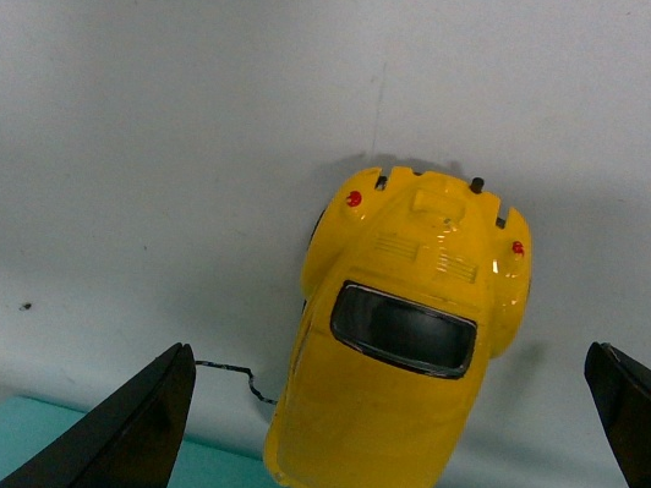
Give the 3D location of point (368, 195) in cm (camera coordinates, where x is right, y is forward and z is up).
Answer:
(0.8, 9.4, 0.9)

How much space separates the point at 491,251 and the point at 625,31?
47 mm

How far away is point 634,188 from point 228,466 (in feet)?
0.46

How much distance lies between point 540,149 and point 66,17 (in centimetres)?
10.9

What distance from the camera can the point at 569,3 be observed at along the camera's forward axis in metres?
0.09

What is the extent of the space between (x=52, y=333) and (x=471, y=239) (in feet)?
0.48

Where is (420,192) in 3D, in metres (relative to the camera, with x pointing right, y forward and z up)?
(0.018, 0.091, 0.010)

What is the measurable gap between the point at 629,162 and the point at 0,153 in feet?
0.51

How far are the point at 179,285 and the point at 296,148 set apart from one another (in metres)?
0.06

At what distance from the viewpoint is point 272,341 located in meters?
0.14

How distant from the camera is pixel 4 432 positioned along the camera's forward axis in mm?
169

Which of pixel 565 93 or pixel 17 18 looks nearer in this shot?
pixel 565 93

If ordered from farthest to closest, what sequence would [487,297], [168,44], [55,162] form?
[55,162] → [168,44] → [487,297]

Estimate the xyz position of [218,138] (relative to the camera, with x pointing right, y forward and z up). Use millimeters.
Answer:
(-25, 116, 25)

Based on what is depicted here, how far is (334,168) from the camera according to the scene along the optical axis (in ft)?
0.37

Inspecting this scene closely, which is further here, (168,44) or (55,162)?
(55,162)

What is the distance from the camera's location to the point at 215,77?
11.0 centimetres

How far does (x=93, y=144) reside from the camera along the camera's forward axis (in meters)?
0.13

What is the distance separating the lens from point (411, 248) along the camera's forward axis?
3.46 inches

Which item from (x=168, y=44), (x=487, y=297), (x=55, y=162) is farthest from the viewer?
(x=55, y=162)

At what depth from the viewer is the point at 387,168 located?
11.0cm

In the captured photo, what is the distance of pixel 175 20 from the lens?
10.6 cm
